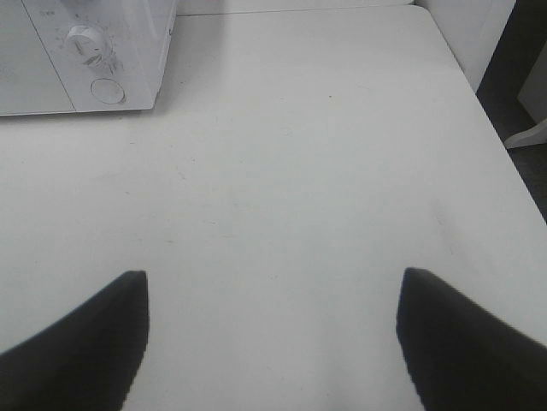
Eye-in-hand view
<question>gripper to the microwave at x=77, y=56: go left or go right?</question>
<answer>left</answer>
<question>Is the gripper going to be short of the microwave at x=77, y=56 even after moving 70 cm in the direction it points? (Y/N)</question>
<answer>N</answer>
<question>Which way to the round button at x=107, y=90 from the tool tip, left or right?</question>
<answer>left</answer>
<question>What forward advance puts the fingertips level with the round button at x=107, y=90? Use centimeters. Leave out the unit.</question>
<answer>39.9</answer>
